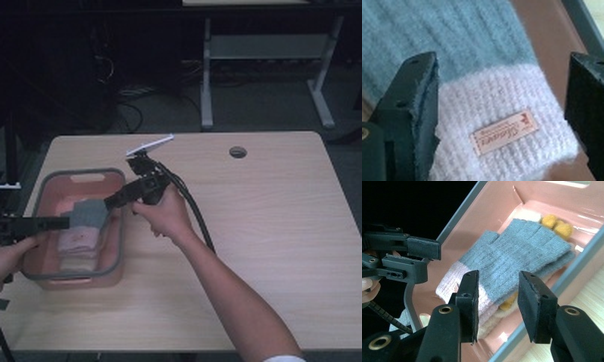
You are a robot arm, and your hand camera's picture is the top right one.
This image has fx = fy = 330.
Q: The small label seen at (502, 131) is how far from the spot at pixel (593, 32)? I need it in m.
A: Around 0.092 metres.
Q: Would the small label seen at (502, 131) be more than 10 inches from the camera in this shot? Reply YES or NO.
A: NO.
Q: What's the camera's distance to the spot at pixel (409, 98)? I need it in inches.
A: Around 3.0 inches.
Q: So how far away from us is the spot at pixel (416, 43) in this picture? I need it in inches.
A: Around 5.9 inches.
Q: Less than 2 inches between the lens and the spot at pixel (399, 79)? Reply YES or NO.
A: NO.
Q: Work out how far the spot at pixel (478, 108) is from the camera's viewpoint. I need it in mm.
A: Around 147 millimetres.
